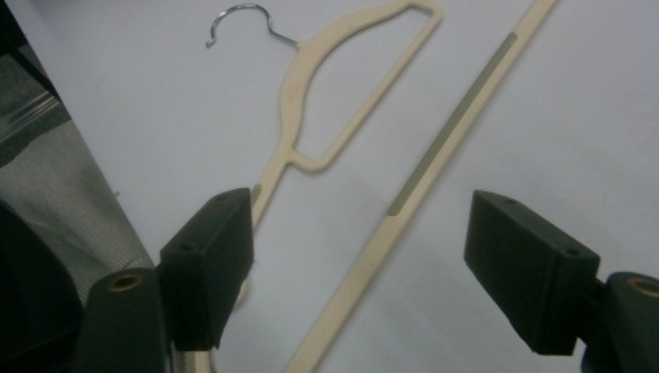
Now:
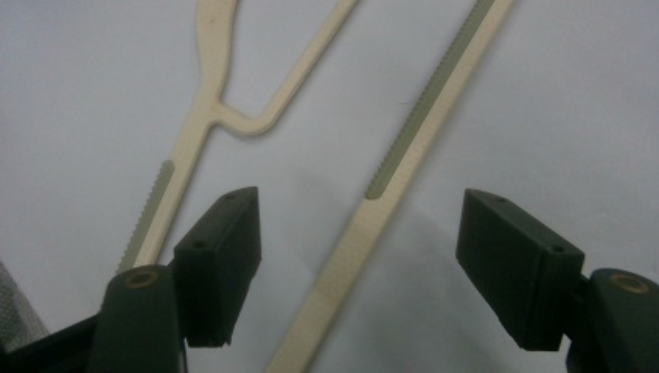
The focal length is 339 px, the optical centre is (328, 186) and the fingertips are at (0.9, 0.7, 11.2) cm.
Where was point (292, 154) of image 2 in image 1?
[340, 186]
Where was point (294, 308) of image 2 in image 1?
[326, 300]
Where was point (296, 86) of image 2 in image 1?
[345, 140]
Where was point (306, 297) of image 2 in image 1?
[337, 291]
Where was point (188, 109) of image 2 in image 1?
[271, 153]
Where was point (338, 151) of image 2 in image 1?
[370, 184]
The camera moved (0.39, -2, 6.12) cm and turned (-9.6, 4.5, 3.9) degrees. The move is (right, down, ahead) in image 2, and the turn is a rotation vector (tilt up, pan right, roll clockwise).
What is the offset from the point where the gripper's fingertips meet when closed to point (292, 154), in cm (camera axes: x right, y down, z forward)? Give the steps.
Match in image 1: (340, 186)
Lens distortion: small
With the camera's turn undone = (340, 186) rotated by (9.6, -4.5, -3.9) degrees = (311, 129)
Disparity in y = 129 - 154 = -25 px
Pixels from centre = 129 - 186 = -57 px
Depth = (focal length × move down - pixels from centre × move ahead) / disparity = (339 × (-2) - (-57) × 6.12) / (-25) = (-678 - (-348.84)) / (-25) = -329.16 / (-25) = 13.2 cm
Right of the camera = (x - centre x) × depth / focal length = (292 - 328) × 13.2 / 339 = -1.4 cm
Down from the camera = (y - centre y) × depth / focal length = (154 - 186) × 13.2 / 339 = -1.2 cm
Offset = (right, down, depth) - fingertips = (-1.4, -1.2, 13.2) - (0.9, 0.7, 11.2) = (-2.3, -1.9, 2.0) cm
If I closed now, would that point be between the fingertips? no
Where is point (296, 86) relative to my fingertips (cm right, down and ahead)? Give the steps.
Match in image 1: (345, 140)
Lens distortion: small
With the camera's turn undone = (345, 140) rotated by (9.6, -4.5, -3.9) degrees = (313, 80)
Disparity in x = 313 - 296 = 17 px
Pixels from centre = 313 - 328 = -15 px
Depth = (focal length × move right - pixels from centre × move ahead) / disparity = (339 × 0.39 - (-15) × 6.12) / 17 = (132.21 - (-91.8)) / 17 = 224.01 / 17 = 13.2 cm
Right of the camera = (x - centre x) × depth / focal length = (296 - 328) × 13.2 / 339 = -1.2 cm
Down from the camera = (y - centre y) × depth / focal length = (86 - 186) × 13.2 / 339 = -3.9 cm
Offset = (right, down, depth) - fingertips = (-1.2, -3.9, 13.2) - (0.9, 0.7, 11.2) = (-2.1, -4.6, 2.0) cm
If I closed now, would that point be between the fingertips? no
